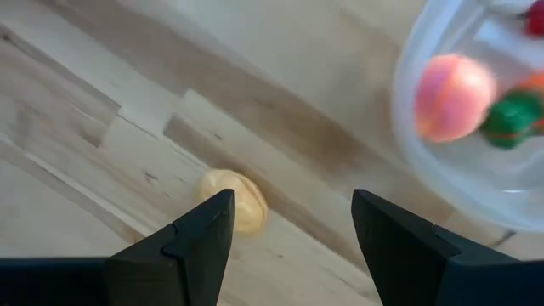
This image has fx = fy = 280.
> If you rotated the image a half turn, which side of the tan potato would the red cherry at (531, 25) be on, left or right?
left
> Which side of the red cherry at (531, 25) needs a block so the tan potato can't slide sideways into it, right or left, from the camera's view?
left
